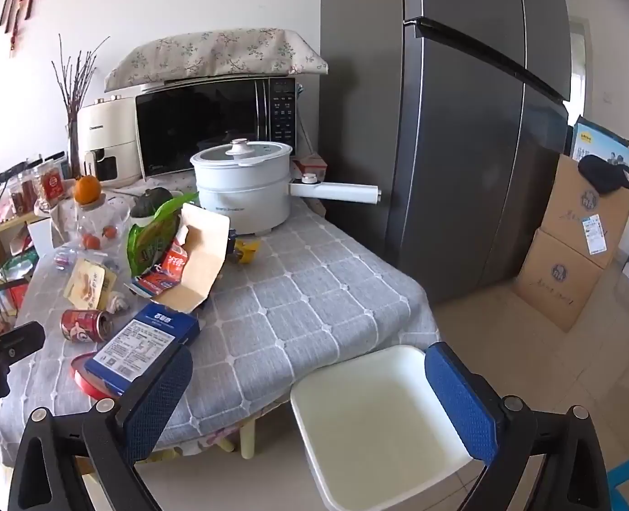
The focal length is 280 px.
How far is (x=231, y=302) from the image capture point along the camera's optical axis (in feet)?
1.419

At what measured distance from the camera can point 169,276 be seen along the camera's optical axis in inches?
17.26

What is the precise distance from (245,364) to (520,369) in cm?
80.3

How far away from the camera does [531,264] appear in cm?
84.8

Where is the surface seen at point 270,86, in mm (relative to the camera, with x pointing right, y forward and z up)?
(-116, 653, 461)

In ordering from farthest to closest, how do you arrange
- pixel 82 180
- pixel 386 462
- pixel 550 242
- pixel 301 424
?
pixel 550 242 → pixel 82 180 → pixel 386 462 → pixel 301 424

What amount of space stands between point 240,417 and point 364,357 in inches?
7.96

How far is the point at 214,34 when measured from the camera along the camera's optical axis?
513 millimetres

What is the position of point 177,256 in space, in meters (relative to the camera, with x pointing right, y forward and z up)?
(-0.240, 0.450, -0.001)

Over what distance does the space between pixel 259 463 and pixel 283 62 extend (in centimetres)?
95.2

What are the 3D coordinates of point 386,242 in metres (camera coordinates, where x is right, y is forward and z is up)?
(0.189, 0.722, 0.035)

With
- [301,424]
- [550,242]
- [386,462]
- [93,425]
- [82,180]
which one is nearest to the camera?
[93,425]

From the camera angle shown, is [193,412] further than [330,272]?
No

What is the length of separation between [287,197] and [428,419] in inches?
21.22

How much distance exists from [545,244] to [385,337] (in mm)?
854

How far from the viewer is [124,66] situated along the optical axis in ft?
1.482

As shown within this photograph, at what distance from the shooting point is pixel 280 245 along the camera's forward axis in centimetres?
58.5

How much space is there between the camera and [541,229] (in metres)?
0.781

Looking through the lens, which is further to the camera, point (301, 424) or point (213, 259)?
point (213, 259)

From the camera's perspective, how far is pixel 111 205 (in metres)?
0.594

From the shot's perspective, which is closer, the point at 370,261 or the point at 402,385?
the point at 402,385

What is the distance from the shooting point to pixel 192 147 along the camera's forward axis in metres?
0.680

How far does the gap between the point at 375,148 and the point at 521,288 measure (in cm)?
82.7
